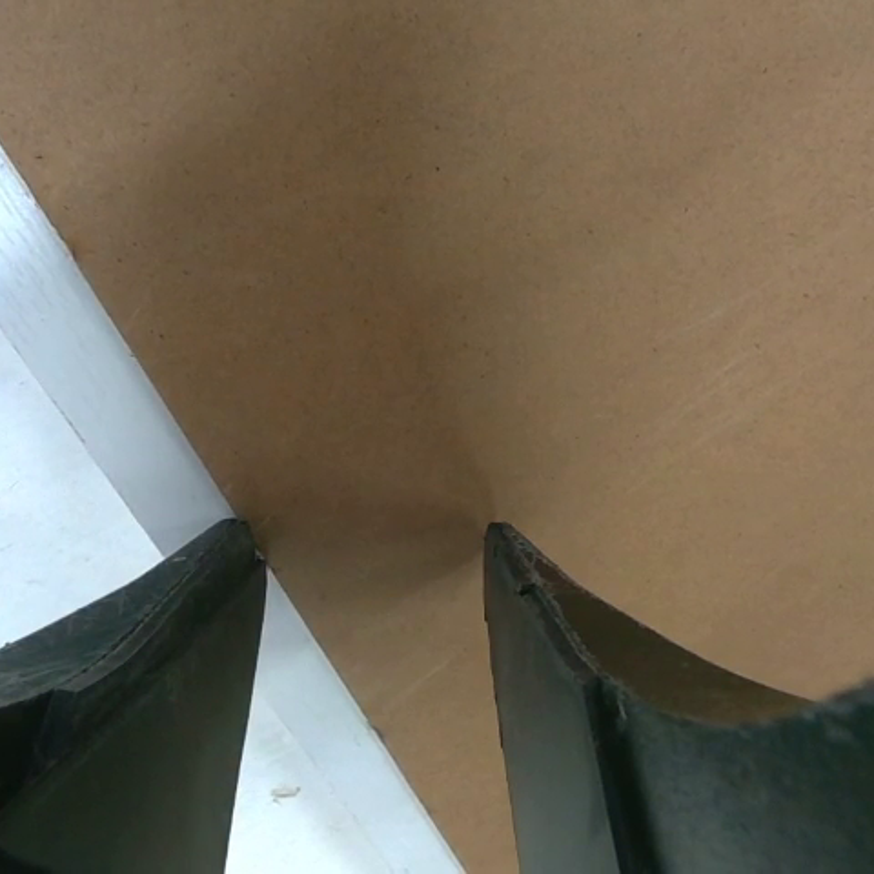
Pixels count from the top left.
For this image, determine the depth of the brown board seen at (x=676, y=281). Answer in cm. Round it.
About 13 cm
Is the brown board seen at (x=676, y=281) leftwards compared to the claw? Reply YES or NO.
NO
